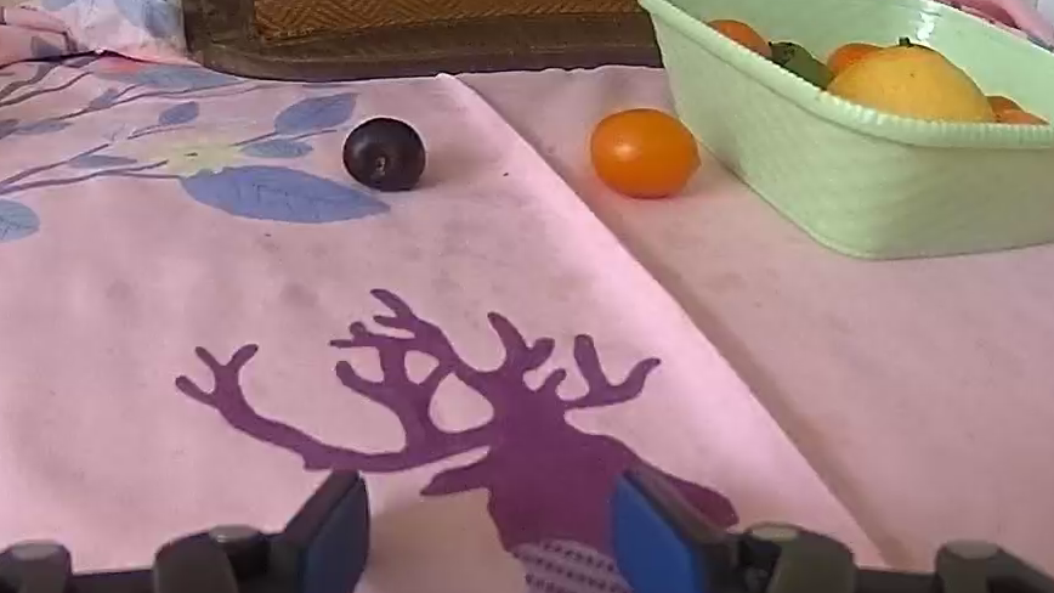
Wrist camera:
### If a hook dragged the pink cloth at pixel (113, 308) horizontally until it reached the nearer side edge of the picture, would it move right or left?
left

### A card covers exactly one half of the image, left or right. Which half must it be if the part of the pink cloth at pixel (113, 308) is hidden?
left

